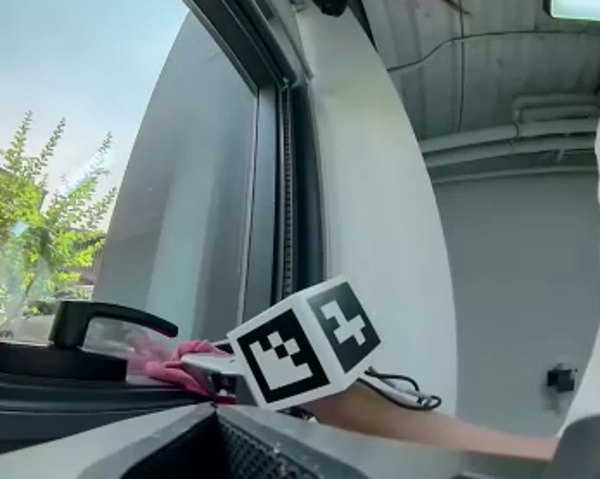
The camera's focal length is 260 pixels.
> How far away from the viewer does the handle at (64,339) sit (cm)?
about 12.5cm
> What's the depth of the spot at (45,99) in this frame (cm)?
about 22.1cm
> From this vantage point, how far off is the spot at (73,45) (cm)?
about 26.1cm
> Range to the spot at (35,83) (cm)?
about 20.6cm
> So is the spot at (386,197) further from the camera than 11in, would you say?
yes
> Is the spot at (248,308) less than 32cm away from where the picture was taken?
no
